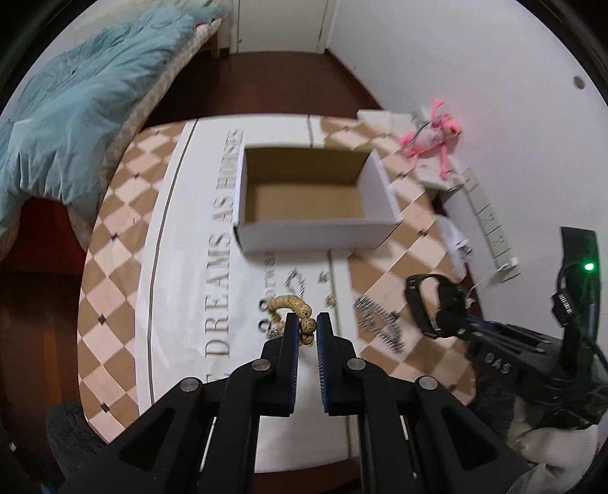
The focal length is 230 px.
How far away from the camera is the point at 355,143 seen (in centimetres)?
40.0

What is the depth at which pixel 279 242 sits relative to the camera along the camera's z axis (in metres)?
0.26

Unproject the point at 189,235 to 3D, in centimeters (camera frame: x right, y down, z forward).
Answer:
(-15.1, -3.0, 27.9)

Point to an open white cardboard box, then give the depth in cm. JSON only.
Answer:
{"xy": [315, 238], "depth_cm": 26.0}

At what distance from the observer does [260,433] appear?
19.9 cm

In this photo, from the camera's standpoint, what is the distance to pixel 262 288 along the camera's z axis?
0.877 feet

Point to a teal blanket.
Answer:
[76,106]

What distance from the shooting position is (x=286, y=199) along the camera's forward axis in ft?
1.05

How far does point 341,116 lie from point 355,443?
1.46m

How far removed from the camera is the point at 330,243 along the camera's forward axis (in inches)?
10.92

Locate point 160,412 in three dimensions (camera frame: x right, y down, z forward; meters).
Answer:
(-0.043, 0.046, 0.048)

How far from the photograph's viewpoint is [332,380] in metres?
0.07

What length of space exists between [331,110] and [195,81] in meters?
1.07

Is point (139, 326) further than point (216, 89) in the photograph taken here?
No

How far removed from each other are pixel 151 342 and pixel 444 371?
38.0 cm

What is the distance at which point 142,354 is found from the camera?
0.21m

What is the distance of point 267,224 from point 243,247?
0.06 metres

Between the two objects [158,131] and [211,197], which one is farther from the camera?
[158,131]

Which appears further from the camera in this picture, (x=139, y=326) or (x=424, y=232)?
(x=424, y=232)
